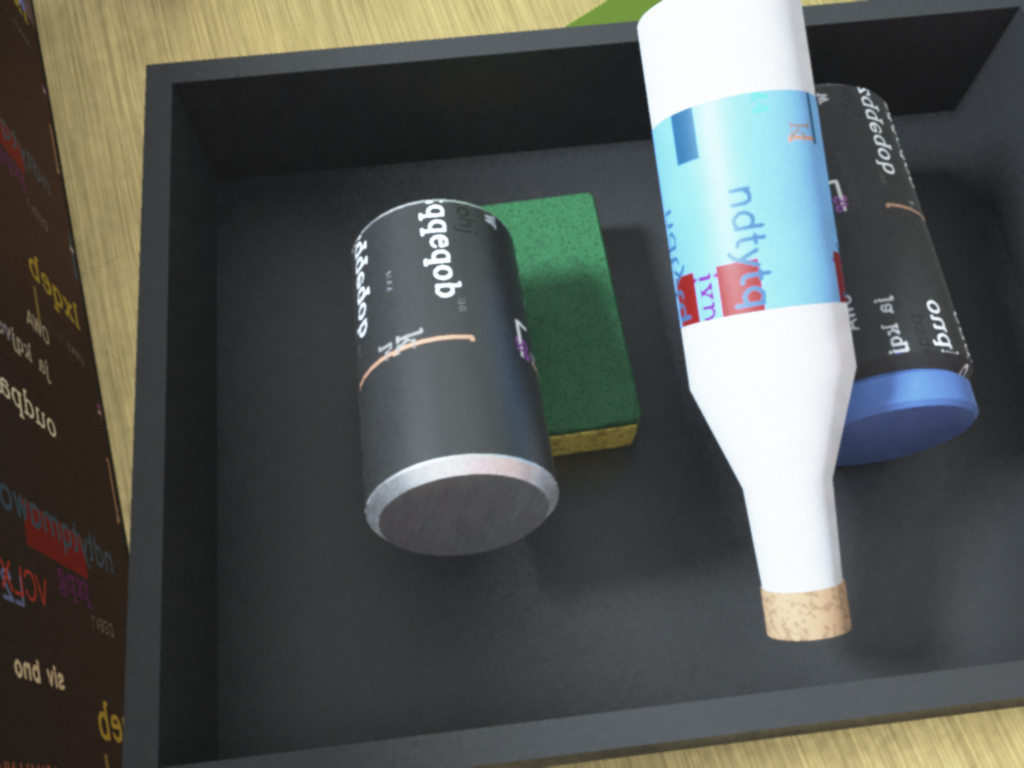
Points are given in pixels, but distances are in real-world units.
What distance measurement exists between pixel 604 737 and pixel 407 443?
115mm

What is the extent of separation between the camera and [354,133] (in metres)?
0.475

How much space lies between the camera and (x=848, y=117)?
1.374ft

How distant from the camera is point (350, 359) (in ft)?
1.501

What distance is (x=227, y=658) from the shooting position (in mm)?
404

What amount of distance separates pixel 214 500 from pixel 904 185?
31.8 centimetres

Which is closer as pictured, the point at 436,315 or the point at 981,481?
the point at 436,315

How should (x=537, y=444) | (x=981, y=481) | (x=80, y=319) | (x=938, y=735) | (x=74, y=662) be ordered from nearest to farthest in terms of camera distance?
(x=537, y=444) < (x=938, y=735) < (x=981, y=481) < (x=74, y=662) < (x=80, y=319)

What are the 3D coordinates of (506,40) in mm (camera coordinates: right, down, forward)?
(-2, -151, 440)

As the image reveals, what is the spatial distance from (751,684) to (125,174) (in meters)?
0.381

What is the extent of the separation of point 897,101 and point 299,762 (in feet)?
1.356

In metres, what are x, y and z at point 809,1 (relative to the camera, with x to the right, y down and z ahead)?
(0.163, -0.210, 0.548)

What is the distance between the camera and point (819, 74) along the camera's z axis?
1.561 feet

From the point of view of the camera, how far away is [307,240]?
1.583 ft

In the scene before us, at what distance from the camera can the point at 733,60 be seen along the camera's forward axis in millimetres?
344

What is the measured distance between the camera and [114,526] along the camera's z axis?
29.65 inches

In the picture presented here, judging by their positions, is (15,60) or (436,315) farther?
(15,60)

